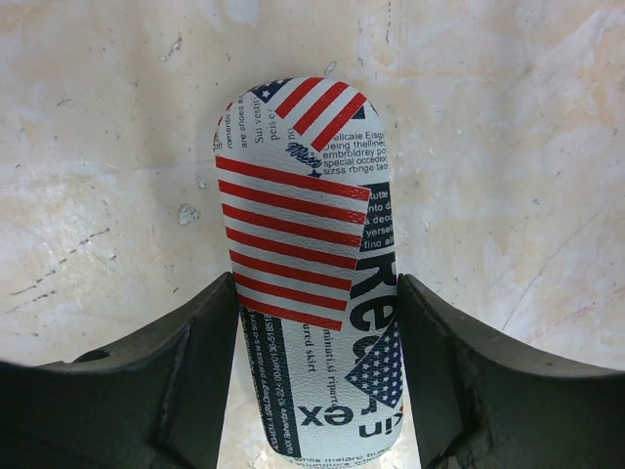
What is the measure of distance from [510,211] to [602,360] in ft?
0.370

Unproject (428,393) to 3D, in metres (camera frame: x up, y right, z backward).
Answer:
(-0.041, 0.029, -0.099)

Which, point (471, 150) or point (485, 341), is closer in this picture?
point (485, 341)

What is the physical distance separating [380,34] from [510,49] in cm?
6.0

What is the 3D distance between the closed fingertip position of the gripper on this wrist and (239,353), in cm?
6.1

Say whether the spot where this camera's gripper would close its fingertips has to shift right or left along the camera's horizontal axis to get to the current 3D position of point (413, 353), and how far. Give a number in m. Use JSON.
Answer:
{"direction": "right", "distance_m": 0.028}

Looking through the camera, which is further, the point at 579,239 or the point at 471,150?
the point at 579,239

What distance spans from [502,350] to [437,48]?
0.134 metres

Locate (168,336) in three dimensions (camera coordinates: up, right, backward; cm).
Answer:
(-2.3, -3.4, -8.7)

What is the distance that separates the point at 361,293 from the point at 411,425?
0.114 meters

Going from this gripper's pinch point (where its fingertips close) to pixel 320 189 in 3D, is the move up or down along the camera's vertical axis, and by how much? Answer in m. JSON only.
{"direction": "up", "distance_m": 0.035}

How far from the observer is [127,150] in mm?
151

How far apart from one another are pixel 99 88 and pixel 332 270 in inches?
4.44

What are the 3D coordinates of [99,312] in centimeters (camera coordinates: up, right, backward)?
(-3.3, -9.5, -16.4)

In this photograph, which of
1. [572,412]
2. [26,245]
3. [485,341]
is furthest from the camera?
[26,245]

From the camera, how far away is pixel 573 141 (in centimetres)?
18.2

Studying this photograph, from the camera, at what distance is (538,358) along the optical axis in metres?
0.071

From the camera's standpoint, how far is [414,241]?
180 millimetres

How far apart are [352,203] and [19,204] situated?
132mm

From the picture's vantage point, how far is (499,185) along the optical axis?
18.1 cm

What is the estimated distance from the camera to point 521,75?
0.170 m

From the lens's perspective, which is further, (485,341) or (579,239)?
(579,239)

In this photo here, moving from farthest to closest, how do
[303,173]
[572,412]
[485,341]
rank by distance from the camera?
[303,173], [485,341], [572,412]

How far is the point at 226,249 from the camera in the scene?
0.548 ft

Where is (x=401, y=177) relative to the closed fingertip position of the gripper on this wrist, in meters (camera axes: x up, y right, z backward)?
(0.045, 0.037, -0.023)

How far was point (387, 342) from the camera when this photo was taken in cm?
14.5

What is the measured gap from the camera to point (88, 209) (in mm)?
154
